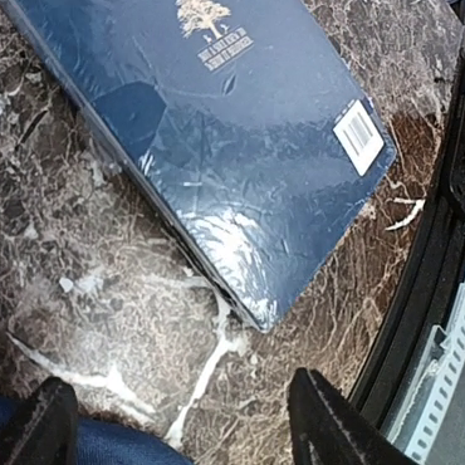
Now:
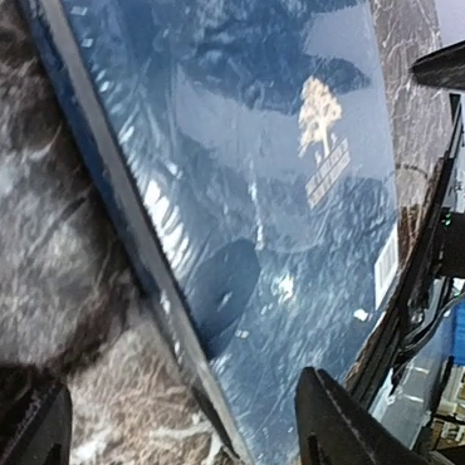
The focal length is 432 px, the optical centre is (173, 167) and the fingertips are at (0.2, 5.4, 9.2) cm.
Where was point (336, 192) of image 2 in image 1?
[241, 62]
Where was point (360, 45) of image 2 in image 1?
out of view
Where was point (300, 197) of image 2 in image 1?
[195, 62]
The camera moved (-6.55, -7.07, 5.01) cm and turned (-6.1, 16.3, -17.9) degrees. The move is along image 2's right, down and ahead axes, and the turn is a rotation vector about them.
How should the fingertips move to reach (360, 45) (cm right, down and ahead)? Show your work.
In image 1: out of view, so can't triangulate
Depth by eye ~ 15.8 cm
Right of the camera ~ 7.5 cm
Down from the camera ~ -4.9 cm
Offset = (right, down, depth) - fingertips = (7.5, -4.9, 15.8) - (0.2, 5.4, 9.2) = (7.3, -10.3, 6.6) cm
Is that point where the fingertips would close? no
